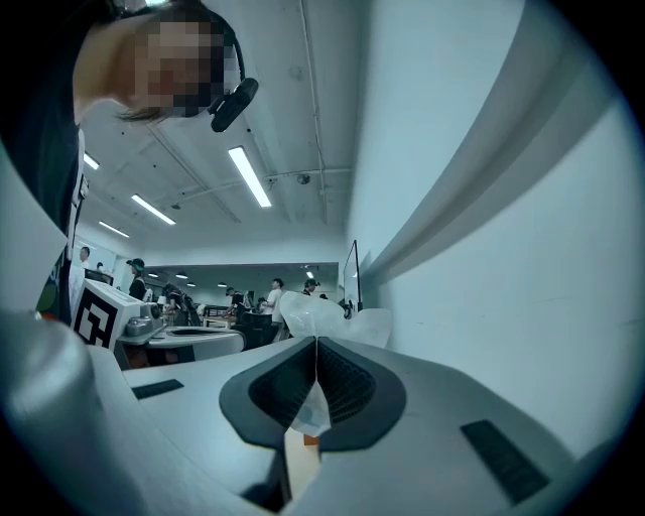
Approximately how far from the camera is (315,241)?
139.98 inches

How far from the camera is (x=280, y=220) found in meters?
3.743

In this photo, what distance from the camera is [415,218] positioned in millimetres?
608

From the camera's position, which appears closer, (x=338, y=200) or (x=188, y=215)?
(x=338, y=200)

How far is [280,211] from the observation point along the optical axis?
3472 mm

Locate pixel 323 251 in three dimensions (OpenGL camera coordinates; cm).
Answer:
(7.4, 21.4, -348.6)

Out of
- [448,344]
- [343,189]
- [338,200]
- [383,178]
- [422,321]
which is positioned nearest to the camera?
[448,344]

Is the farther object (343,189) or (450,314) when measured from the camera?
(343,189)

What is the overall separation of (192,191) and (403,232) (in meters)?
4.205

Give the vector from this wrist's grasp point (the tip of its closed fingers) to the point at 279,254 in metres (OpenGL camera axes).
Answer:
(-0.944, 0.202, -3.430)

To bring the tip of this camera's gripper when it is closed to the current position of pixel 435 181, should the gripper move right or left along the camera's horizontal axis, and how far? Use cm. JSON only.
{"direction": "right", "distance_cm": 39.3}

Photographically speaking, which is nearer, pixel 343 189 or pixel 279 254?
pixel 343 189

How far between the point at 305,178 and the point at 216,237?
325.2 centimetres

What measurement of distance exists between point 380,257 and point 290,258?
8.629 feet

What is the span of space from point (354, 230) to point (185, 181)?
11.987 feet

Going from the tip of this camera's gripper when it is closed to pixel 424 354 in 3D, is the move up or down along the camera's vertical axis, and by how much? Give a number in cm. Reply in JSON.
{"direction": "down", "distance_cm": 46.2}

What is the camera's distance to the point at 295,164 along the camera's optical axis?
2.201 metres

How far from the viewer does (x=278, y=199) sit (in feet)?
9.685

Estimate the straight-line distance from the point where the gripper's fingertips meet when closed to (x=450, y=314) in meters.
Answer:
0.718

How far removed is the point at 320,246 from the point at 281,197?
1.393 metres

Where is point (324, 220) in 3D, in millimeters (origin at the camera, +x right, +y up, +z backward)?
(103, 988, -3627)

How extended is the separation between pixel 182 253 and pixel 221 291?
1942 millimetres

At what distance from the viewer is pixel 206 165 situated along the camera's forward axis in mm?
2103

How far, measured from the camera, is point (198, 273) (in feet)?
16.709

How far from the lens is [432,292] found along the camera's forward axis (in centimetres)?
65.6

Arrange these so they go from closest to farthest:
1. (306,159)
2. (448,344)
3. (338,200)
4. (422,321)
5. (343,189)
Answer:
(448,344)
(422,321)
(306,159)
(343,189)
(338,200)

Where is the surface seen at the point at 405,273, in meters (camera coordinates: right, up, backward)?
(0.598, -0.090, -0.975)
